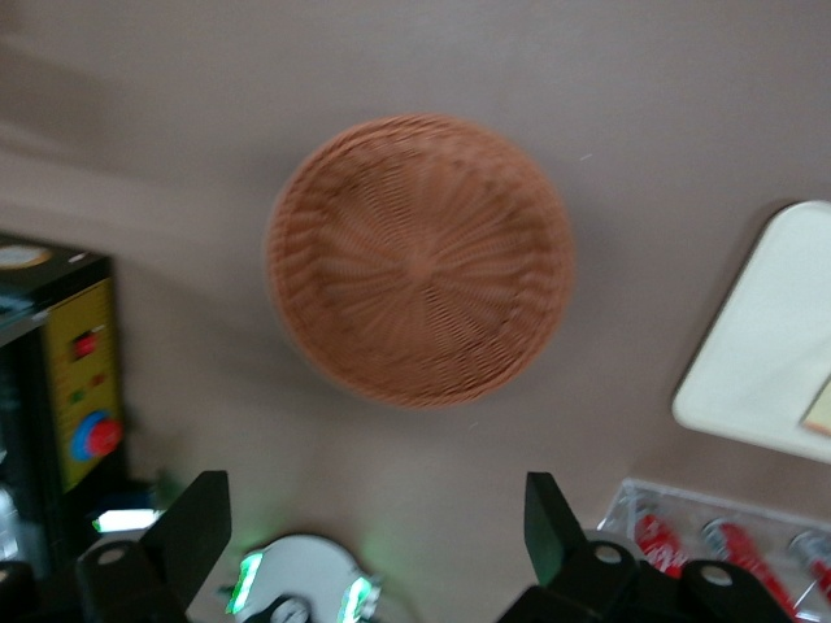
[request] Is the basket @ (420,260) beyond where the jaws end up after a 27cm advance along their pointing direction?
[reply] Yes
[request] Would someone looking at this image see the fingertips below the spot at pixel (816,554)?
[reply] No
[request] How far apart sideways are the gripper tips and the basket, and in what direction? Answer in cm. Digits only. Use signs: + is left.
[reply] -1.5
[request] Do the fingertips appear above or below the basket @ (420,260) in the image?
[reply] Below
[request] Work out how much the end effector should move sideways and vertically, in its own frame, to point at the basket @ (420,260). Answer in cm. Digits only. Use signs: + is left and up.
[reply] [-1.5, 5.2]
